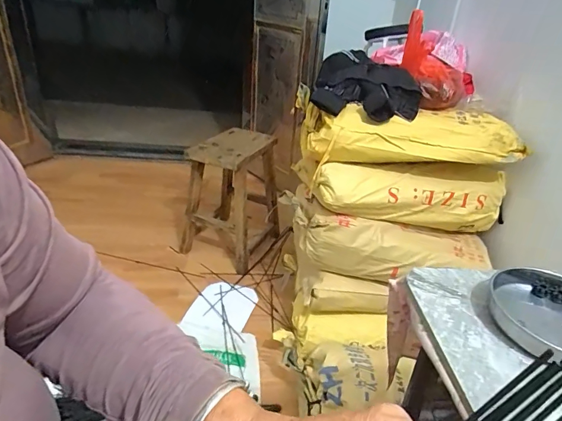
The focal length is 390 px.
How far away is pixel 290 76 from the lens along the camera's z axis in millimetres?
2540

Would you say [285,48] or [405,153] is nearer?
[405,153]

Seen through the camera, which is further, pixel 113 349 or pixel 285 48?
pixel 285 48

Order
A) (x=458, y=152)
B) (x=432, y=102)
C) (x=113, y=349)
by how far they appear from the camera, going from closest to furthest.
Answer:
(x=113, y=349)
(x=458, y=152)
(x=432, y=102)

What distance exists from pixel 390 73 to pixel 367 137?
0.839ft

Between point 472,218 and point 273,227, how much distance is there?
3.673 ft

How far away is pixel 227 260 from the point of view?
6.215 ft

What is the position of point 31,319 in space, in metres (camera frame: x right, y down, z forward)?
(-0.165, 0.072, 0.272)

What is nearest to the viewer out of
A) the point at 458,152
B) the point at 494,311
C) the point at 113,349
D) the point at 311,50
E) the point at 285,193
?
the point at 113,349

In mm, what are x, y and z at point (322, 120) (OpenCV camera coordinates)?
(127, -269, 1162)

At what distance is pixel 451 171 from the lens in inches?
48.68

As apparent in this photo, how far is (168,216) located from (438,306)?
2.186 meters

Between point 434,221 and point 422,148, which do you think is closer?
point 422,148

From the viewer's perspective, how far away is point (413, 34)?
122.0 cm

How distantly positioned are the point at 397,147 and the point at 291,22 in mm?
1497

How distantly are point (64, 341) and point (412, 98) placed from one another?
114.5cm

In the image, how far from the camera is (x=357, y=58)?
1272mm

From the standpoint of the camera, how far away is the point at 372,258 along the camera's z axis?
3.891 ft

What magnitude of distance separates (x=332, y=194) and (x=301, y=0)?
6.389ft

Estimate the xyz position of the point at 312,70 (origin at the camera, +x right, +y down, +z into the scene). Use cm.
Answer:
(19.9, -86.5, 240.6)

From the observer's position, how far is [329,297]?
123.7 cm

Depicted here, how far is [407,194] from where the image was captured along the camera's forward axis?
116.1cm

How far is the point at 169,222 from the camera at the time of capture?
7.829 ft
